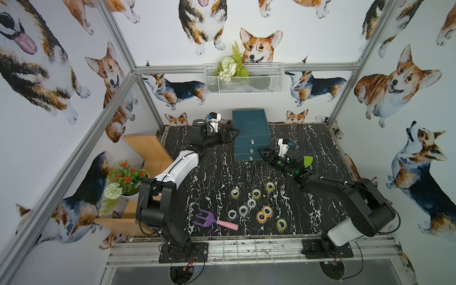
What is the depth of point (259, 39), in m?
0.862
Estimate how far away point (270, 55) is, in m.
0.922
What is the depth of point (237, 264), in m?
0.733
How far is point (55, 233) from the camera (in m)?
0.530
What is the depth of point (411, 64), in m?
0.696
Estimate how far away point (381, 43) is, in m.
0.831
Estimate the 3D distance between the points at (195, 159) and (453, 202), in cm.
84.5
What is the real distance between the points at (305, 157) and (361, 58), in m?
0.589
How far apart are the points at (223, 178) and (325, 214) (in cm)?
53.9
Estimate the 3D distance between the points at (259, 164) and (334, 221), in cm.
45.8
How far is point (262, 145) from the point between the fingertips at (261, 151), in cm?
8.5
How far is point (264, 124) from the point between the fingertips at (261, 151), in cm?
15.5
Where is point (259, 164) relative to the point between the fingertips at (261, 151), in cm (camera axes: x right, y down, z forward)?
1.1, 8.3, 16.3
